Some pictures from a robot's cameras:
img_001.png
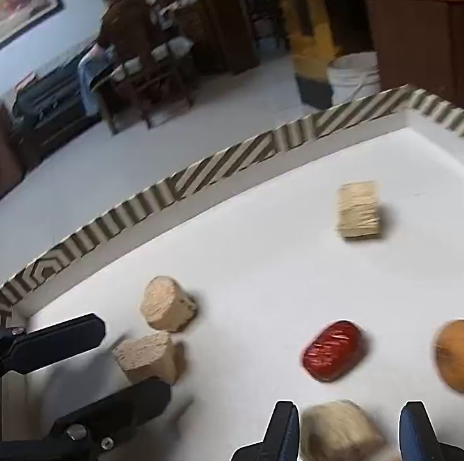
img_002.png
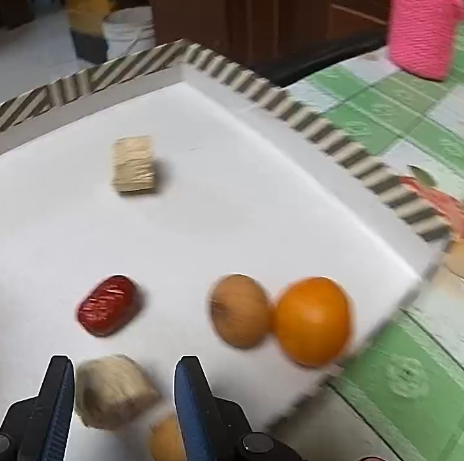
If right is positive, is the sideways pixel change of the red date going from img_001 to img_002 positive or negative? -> negative
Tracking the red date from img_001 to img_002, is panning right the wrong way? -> yes
